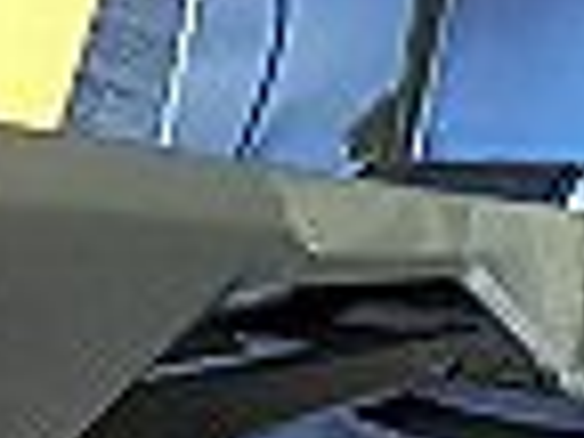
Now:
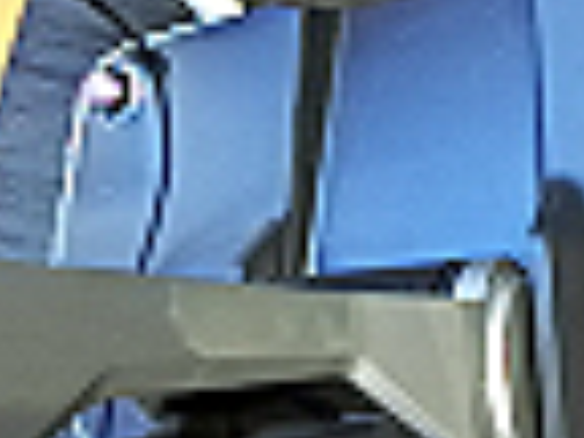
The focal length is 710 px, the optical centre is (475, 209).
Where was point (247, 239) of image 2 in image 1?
[360, 110]
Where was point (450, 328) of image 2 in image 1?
[561, 238]
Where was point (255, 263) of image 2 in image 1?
[366, 138]
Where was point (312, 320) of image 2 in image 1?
[441, 220]
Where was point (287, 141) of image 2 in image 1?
[408, 14]
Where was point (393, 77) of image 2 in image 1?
out of view
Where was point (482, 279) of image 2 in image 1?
out of view
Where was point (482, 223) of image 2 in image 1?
out of view
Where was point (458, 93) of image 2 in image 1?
out of view
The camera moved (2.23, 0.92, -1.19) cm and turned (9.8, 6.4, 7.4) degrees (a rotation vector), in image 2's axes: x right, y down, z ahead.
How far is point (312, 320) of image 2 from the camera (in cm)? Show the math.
In image 1: (441, 220)
Lens distortion: small
Corrected for the turn = (441, 220) rotated by (-9.8, -6.4, -7.4) degrees = (369, 353)
Shift in x = 369 - 312 = 57 px
Pixels from centre = 369 - 475 = -106 px
Depth = (focal length * move right - pixels from centre * move ahead) / shift = (710 * 2.23 - (-106) * (-1.19)) / 57 = (1583.3 - 126.14) / 57 = 1457.16 / 57 = 25.6 cm
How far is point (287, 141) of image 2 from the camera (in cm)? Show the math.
In image 1: (408, 14)
Lens distortion: small
Corrected for the turn = (408, 14) rotated by (-9.8, -6.4, -7.4) degrees = (313, 152)
Shift in x = 313 - 287 = 26 px
Pixels from centre = 313 - 475 = -162 px
Depth = (focal length * move right - pixels from centre * move ahead) / shift = (710 * 2.23 - (-162) * (-1.19)) / 26 = (1583.3 - 192.78) / 26 = 1390.52 / 26 = 53.5 cm
